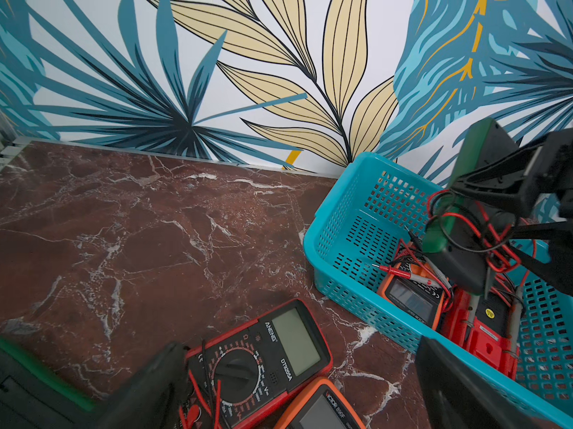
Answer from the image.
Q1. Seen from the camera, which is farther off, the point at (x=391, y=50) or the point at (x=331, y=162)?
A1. Looking at the point at (x=391, y=50) and the point at (x=331, y=162), the one further back is the point at (x=331, y=162).

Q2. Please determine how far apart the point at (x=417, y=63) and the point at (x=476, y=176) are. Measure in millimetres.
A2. The point at (x=417, y=63) and the point at (x=476, y=176) are 294 mm apart.

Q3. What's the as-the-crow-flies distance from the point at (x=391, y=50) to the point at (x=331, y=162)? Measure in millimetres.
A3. A straight line from the point at (x=391, y=50) to the point at (x=331, y=162) would be 223 mm long.

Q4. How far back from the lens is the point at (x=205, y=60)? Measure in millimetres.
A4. The point at (x=205, y=60) lies at roughly 392 mm from the camera.

